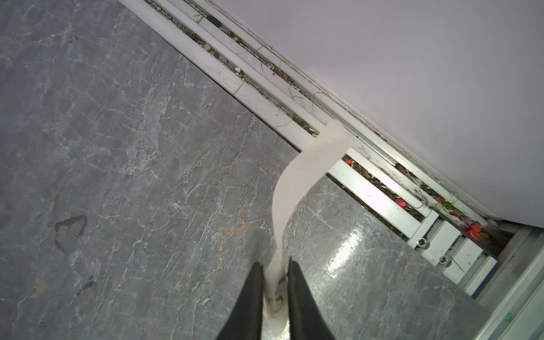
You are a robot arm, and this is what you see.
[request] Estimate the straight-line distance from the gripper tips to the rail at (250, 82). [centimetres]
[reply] 20.0
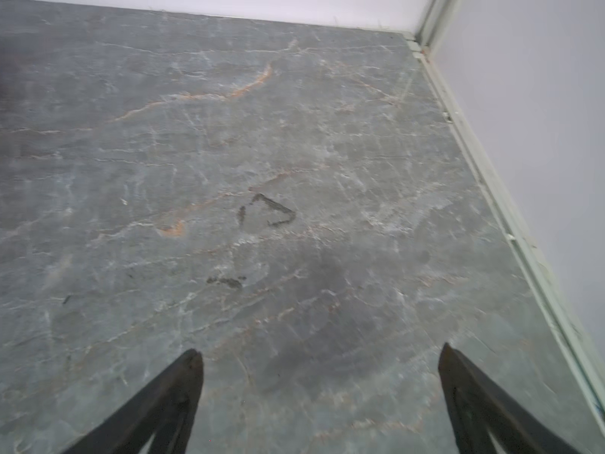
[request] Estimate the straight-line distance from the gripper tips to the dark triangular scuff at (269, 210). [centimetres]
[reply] 15.1
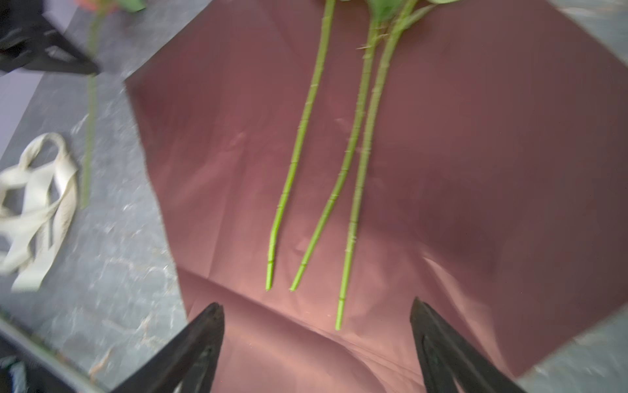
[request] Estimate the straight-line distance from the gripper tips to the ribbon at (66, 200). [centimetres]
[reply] 44.9
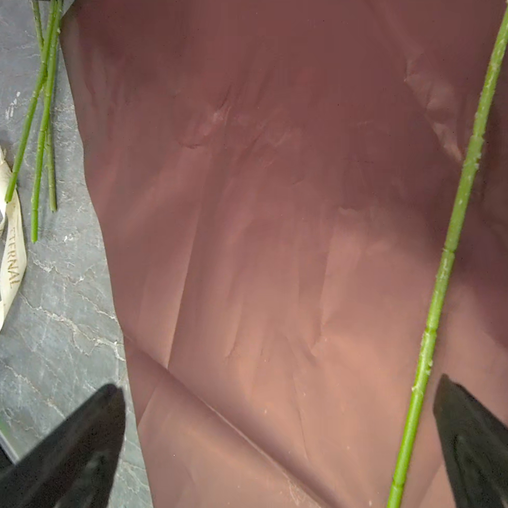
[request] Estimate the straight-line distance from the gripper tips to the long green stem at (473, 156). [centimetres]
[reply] 14.0
